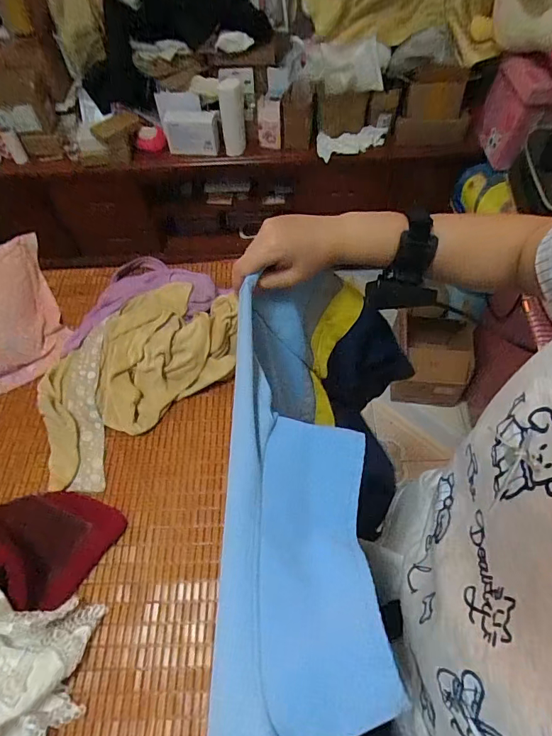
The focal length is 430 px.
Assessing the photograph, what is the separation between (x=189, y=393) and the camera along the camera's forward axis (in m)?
0.984

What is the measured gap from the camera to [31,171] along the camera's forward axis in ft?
4.978

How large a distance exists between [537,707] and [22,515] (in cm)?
86.2

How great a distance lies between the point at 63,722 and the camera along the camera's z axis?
26.67 inches

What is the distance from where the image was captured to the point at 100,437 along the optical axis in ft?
3.121

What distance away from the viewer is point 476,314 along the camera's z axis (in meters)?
0.474

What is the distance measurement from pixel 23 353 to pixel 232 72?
3.531 ft

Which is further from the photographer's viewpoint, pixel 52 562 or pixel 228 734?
pixel 52 562

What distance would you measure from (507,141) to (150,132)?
1.052 meters

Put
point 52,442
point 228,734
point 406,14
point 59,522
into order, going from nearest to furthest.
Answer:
1. point 228,734
2. point 59,522
3. point 52,442
4. point 406,14

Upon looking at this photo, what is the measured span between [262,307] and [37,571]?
26.68 inches

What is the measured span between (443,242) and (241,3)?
1390 millimetres

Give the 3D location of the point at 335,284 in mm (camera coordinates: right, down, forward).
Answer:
(67, -93, 485)

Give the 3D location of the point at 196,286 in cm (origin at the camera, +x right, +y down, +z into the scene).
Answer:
(-20.2, -20.8, 110.0)

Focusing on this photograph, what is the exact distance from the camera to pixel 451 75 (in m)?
1.197

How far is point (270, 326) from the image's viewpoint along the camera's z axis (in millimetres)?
463

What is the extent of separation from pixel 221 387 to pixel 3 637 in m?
0.581

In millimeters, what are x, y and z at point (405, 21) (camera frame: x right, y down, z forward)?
(405, -1084, 1356)

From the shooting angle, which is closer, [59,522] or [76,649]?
[76,649]

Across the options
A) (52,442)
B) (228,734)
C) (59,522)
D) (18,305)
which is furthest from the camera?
(18,305)

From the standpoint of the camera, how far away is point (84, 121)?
1.491 metres

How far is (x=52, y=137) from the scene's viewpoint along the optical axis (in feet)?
4.740

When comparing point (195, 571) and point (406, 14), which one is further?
point (406, 14)
